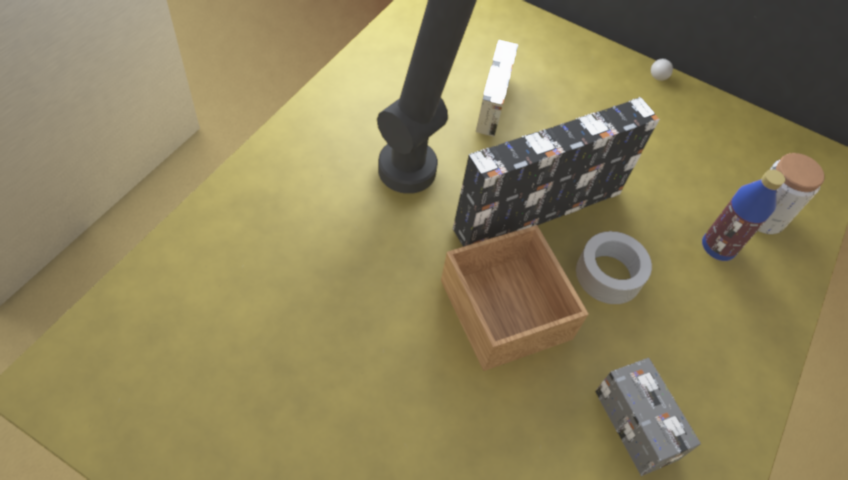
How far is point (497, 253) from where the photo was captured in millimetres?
1131

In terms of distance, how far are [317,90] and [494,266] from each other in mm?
504

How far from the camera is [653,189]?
129.5cm

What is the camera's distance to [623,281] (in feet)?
3.675

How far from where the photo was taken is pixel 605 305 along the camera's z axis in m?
1.148

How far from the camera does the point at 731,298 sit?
1.178 metres

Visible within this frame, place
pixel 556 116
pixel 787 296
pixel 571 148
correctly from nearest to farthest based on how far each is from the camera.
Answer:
pixel 571 148 → pixel 787 296 → pixel 556 116

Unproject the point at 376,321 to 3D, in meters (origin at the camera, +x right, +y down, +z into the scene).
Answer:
(-0.074, 0.128, 1.096)

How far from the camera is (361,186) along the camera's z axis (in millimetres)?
1239

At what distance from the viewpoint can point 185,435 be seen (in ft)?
3.192

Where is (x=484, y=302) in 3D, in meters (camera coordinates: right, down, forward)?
(0.098, 0.101, 1.128)

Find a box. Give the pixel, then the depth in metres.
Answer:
(646, 416), 0.967 metres

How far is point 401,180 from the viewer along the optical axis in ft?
3.973

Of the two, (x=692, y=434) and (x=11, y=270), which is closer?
(x=692, y=434)

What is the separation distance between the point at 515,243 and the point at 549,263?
0.065 m

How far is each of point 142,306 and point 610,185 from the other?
2.630ft

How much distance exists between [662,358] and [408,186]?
50.4 centimetres

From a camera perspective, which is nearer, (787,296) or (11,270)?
(787,296)
